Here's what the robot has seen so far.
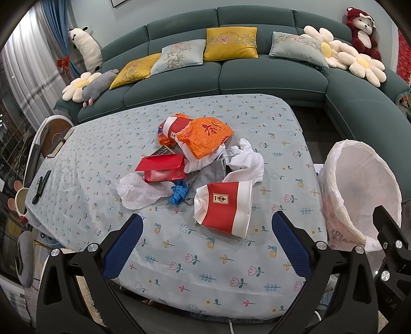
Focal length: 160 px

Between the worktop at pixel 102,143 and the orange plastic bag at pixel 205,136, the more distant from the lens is the worktop.
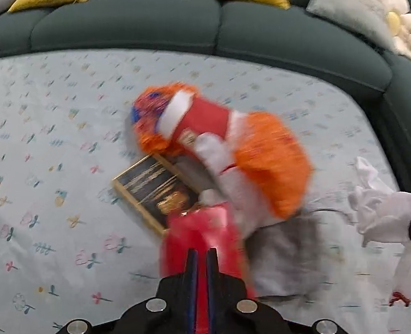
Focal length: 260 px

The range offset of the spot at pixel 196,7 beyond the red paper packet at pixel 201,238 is 0.644 m.
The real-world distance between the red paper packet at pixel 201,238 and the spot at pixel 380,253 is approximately 0.225 m.
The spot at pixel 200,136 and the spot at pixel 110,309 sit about 0.172 m from each other.
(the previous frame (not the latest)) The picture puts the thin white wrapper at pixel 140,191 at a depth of 0.288 m.
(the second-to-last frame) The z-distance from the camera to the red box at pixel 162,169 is 0.269 m.
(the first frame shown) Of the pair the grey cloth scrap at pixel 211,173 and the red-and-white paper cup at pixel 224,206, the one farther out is the grey cloth scrap.
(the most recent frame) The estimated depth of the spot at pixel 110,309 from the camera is 0.171 m.
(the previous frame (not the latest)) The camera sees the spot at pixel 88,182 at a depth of 0.367 m.
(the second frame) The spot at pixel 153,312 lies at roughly 0.070 m from the camera.
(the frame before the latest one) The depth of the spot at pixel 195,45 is 0.961 m.
